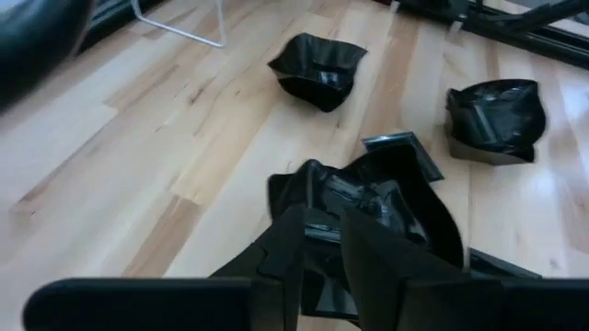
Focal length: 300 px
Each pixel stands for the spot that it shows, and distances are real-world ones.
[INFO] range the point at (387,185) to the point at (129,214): 19.8 cm.
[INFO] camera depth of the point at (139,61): 34.3 cm.
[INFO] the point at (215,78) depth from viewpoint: 34.3 cm.
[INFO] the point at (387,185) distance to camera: 19.0 cm.
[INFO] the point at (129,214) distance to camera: 23.5 cm.
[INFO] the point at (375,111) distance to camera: 34.9 cm.
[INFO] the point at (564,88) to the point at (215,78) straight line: 50.1 cm.
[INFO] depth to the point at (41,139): 26.4 cm.
